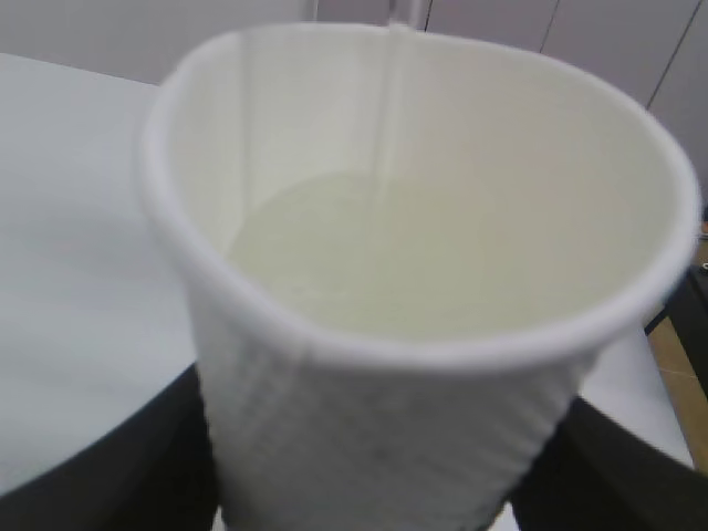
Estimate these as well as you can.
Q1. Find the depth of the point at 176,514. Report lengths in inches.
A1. 3.4

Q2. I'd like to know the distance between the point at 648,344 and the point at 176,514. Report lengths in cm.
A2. 30.6

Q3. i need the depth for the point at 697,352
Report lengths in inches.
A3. 11.1

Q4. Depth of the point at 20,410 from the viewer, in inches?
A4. 8.8

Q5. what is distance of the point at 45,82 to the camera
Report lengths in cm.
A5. 44.9

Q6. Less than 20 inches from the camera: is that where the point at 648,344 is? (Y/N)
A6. Y

